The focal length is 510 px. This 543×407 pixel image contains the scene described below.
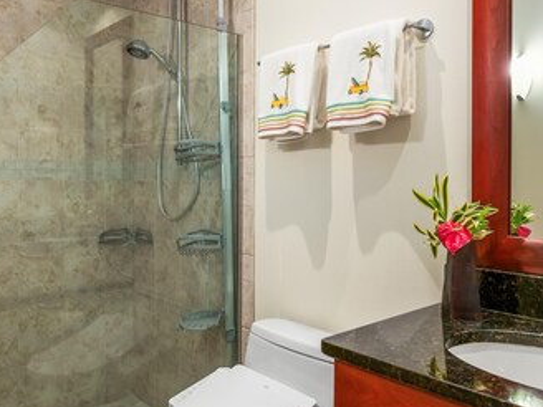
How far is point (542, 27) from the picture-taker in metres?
1.29

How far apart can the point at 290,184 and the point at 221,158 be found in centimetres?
33

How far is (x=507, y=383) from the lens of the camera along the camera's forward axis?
849 millimetres

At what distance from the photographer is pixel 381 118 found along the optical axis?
4.77ft

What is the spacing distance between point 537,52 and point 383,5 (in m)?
0.49

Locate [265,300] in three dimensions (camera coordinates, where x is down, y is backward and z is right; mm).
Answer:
(380, -1997, -30)

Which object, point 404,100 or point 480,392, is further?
point 404,100

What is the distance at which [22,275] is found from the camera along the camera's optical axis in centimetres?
163

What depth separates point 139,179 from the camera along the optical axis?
5.79ft

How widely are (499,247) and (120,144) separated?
1177 mm

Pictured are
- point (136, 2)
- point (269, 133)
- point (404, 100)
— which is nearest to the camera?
point (404, 100)

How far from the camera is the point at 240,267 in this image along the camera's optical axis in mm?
2102

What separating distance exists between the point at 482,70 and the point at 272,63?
2.28ft

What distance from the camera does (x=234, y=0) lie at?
2141 mm

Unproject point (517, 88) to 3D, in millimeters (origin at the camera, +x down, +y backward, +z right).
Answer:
(-280, -1321, 594)

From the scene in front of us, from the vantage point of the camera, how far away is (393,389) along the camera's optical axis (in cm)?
92

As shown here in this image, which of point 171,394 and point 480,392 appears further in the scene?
point 171,394

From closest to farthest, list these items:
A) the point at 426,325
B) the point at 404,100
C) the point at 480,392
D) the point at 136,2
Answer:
1. the point at 480,392
2. the point at 426,325
3. the point at 404,100
4. the point at 136,2

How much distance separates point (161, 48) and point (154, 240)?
27.4 inches

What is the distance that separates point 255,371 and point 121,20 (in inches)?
49.6

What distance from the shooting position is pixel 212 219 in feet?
6.64

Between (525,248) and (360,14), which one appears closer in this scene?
(525,248)

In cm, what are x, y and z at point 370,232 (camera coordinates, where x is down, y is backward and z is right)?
(9, -164, 30)
